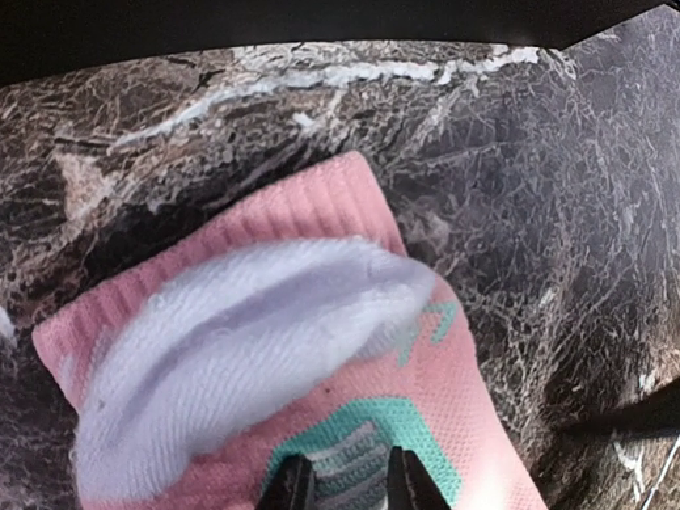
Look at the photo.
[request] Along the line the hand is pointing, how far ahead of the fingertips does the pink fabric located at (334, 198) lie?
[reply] Approximately 1.2 inches.
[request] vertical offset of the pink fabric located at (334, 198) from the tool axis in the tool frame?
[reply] 2.0 inches up.
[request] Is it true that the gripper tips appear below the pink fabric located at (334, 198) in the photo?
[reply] Yes.
